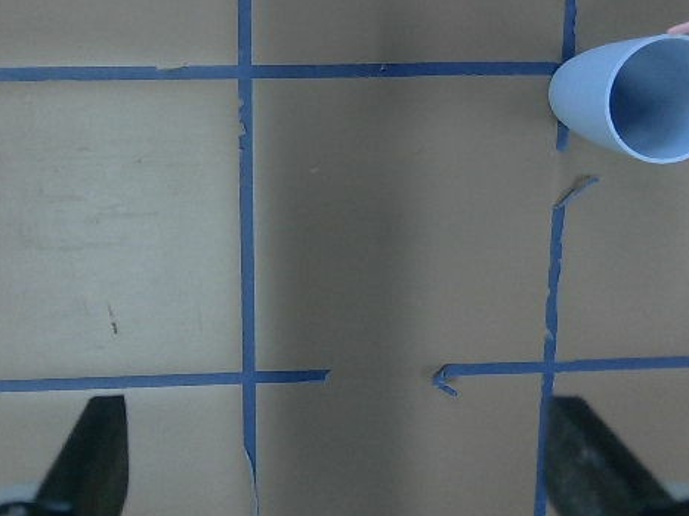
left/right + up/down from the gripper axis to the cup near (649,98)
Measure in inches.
You'd move 9.7 inches right and 2.7 inches up.

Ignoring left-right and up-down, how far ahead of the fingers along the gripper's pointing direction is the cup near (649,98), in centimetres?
33.2 centimetres.

